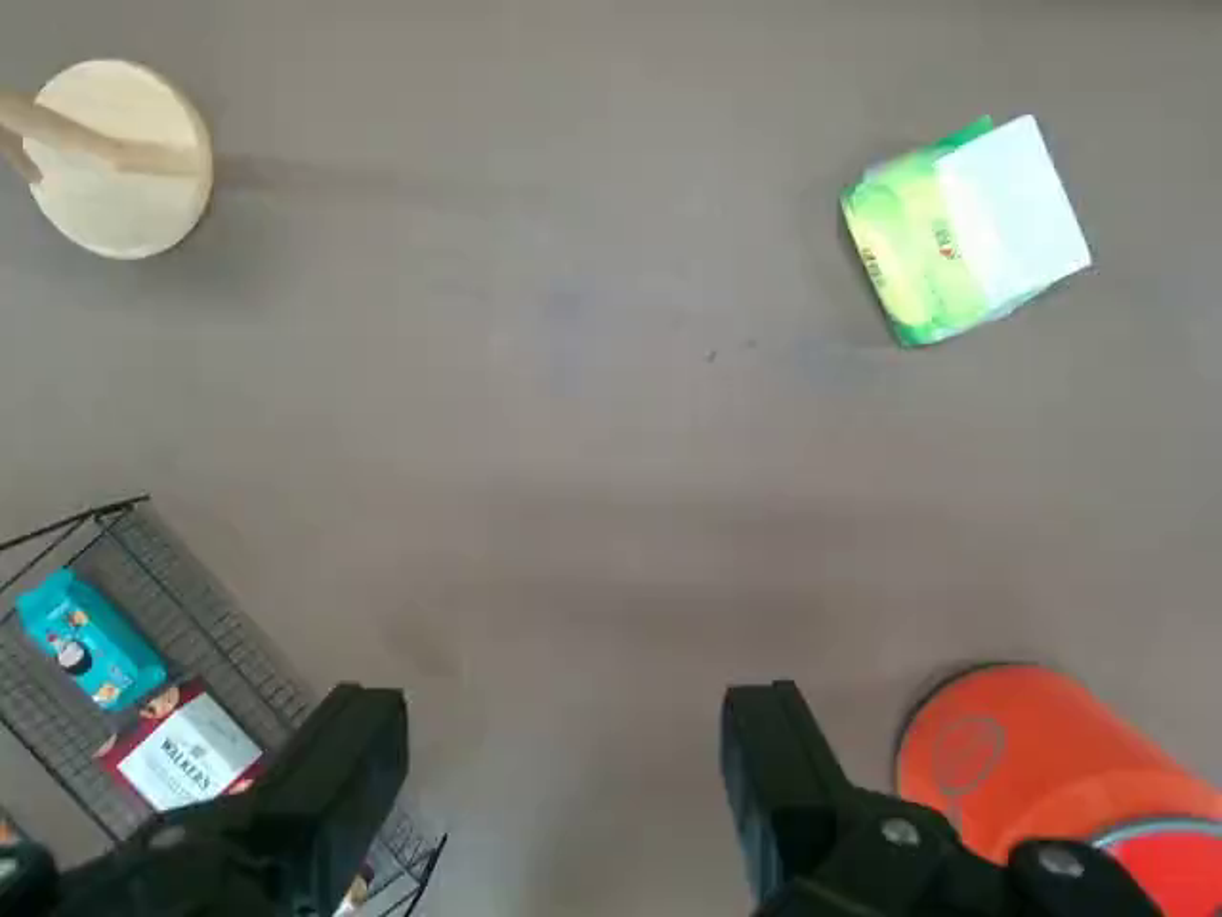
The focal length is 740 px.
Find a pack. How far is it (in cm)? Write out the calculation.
Position in the image: (961, 230)
Edge pixels: (928, 146), (1003, 313)
Size in pixels = sqrt((1003 - 928)^2 + (313 - 146)^2) = 183 px
True size: about 12.7 cm
Depth = focal length * true size / size in pixels = 740 * 12.7 / 183 = 51.4 cm
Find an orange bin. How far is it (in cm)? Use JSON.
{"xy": [1041, 765], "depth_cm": 47.5}
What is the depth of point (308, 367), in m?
0.61
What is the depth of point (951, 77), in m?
0.55
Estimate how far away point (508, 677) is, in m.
0.63
